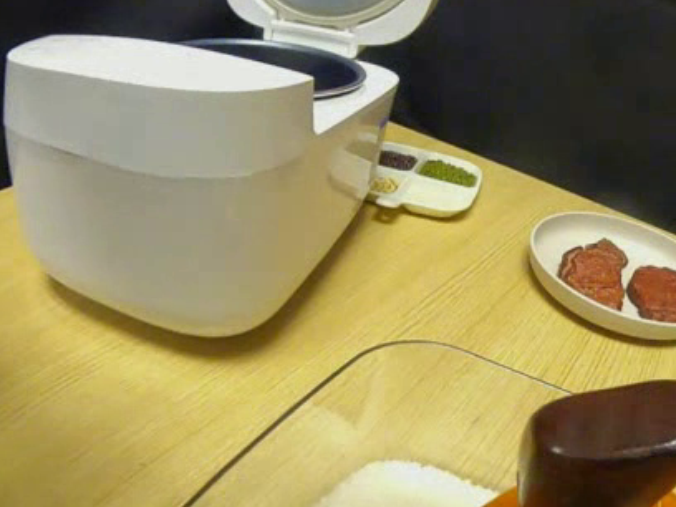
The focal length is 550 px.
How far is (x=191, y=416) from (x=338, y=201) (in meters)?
0.197

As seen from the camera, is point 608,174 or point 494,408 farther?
point 608,174

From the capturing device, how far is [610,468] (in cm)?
6.6

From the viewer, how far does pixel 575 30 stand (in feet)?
1.978

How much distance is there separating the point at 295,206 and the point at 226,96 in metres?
0.098

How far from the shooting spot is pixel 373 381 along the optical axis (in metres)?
0.312

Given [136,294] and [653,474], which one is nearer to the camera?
[653,474]

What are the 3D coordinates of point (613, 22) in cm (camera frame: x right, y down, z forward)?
(32.6, -34.7, 56.2)

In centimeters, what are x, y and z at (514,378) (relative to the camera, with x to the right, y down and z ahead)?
(10.8, 9.2, 31.9)

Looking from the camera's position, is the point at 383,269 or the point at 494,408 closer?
the point at 494,408

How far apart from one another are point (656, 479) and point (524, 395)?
0.833 feet

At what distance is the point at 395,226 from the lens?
508 millimetres

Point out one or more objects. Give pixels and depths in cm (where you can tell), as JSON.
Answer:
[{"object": "rice cooker", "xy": [173, 183], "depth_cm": 24.6}, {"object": "table", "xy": [40, 380]}, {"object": "wooden spoon", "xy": [612, 446], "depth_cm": 6.7}]

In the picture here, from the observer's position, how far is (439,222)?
0.520m

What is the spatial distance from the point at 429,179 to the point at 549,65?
0.272 m

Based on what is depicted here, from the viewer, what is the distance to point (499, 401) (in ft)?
0.976

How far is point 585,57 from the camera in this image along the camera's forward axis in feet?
1.992

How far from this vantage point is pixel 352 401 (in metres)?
0.298
